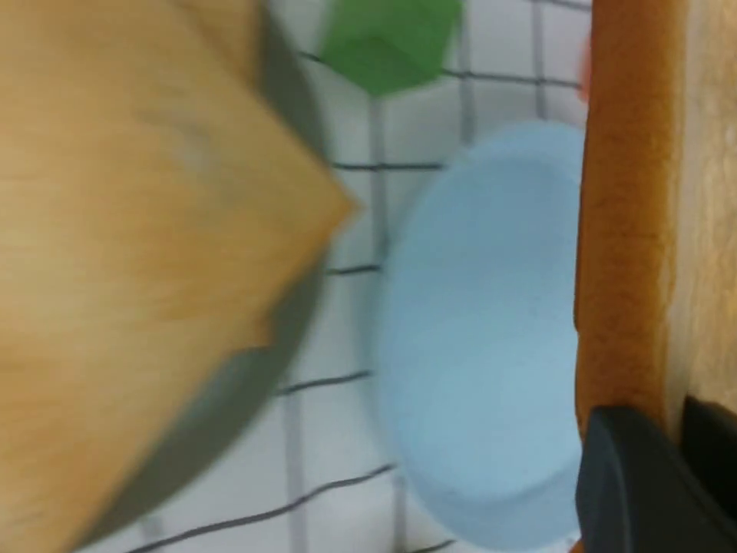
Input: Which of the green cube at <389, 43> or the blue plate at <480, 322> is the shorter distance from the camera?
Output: The green cube.
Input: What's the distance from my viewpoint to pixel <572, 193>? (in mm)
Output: 341 millimetres.
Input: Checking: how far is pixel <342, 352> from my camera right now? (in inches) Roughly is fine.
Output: 10 inches.
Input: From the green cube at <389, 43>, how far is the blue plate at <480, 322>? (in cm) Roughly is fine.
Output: 13 centimetres.
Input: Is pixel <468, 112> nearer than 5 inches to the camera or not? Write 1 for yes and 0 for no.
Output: 0
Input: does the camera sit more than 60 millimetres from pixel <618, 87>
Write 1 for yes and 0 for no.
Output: 1
